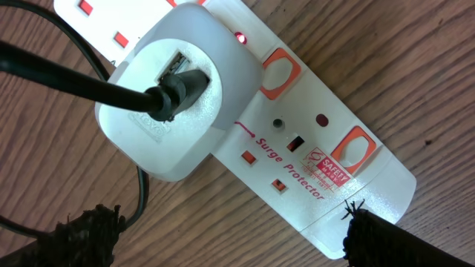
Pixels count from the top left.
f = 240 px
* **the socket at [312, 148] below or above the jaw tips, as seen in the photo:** above
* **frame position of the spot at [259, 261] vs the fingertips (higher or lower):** lower
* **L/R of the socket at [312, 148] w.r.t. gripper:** right
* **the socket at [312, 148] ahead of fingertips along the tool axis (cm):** 3.3
